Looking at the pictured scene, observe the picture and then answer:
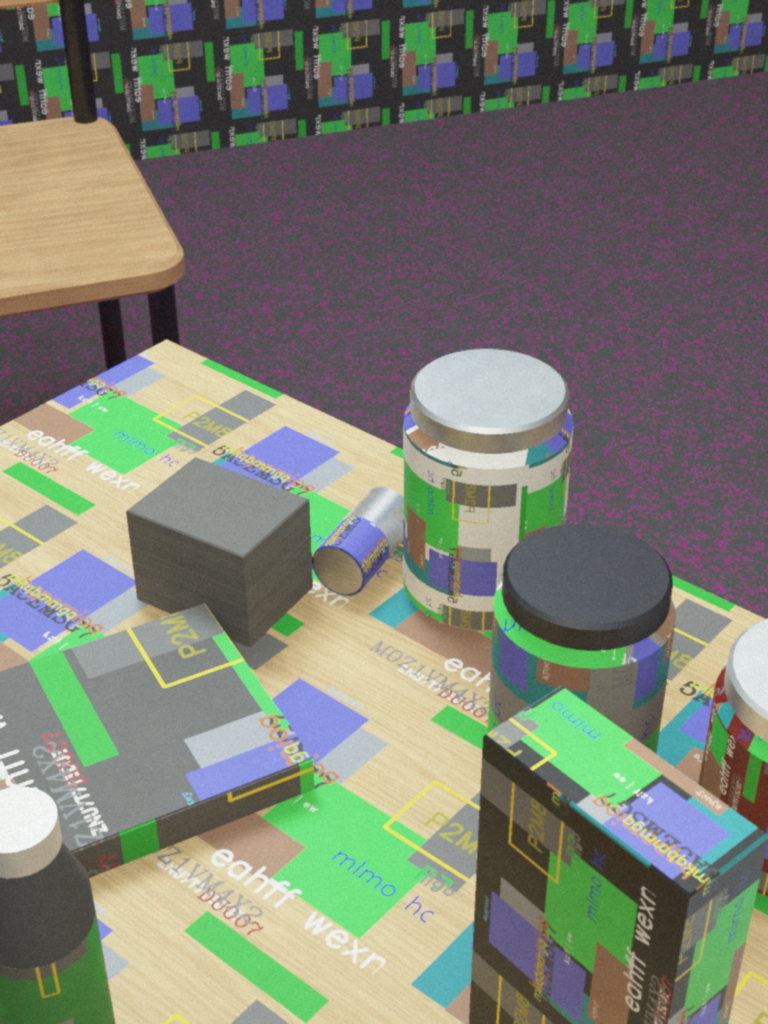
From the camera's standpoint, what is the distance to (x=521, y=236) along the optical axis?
8.435ft

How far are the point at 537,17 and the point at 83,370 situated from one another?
1278mm

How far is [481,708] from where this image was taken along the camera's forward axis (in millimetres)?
757

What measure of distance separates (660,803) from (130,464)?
1.719ft

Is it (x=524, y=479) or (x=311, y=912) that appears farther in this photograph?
(x=524, y=479)

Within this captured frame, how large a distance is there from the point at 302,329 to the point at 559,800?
187.5cm

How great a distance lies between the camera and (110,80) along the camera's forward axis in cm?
273.2

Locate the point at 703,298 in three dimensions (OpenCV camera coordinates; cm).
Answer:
(50.3, -33.6, 239.2)

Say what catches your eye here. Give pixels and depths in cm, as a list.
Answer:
- box [222, 548]: 76.4 cm
- battery [360, 542]: 81.6 cm

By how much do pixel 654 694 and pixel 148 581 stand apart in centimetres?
29.0

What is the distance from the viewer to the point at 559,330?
231.2cm

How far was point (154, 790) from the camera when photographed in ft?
2.251

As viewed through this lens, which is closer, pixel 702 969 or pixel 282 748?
pixel 702 969

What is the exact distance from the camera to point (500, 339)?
2291 mm

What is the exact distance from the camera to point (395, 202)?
268.1 centimetres

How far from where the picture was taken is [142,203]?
160.5 centimetres

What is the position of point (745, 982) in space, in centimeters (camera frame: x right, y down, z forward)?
(14.9, 19.4, 62.6)
